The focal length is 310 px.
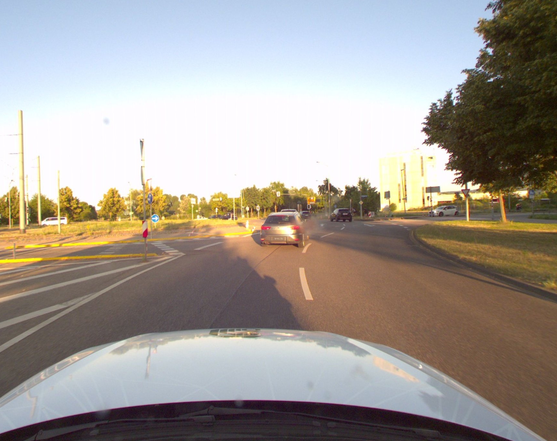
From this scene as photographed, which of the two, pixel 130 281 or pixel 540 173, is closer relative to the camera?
pixel 130 281

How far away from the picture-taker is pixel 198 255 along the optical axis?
1038 centimetres

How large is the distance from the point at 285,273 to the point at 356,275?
5.25ft

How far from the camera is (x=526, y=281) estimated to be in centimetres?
695

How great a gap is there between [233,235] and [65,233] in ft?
34.7

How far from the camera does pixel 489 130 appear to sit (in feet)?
36.5

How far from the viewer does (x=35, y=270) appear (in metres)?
7.27

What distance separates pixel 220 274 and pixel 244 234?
1149 centimetres

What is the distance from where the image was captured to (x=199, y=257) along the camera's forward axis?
32.5ft

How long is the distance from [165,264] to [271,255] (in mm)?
3598

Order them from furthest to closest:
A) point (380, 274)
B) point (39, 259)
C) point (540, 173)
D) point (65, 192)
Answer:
point (65, 192) → point (540, 173) → point (39, 259) → point (380, 274)

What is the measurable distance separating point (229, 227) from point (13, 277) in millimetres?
18917

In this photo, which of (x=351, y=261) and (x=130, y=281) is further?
(x=351, y=261)

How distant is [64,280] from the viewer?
633 cm

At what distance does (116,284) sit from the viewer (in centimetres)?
601

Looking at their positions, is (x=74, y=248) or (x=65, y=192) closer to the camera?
(x=74, y=248)

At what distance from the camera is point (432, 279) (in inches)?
290

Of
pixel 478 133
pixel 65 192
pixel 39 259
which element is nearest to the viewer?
pixel 39 259

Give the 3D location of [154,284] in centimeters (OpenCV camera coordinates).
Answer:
(-270, 134, 642)

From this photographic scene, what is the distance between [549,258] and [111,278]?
37.2 ft

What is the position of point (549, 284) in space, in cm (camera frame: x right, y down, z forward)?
(477, 112, 655)

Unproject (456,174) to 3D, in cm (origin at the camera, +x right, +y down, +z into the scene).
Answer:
(924, -245, 1841)

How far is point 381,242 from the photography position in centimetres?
1472
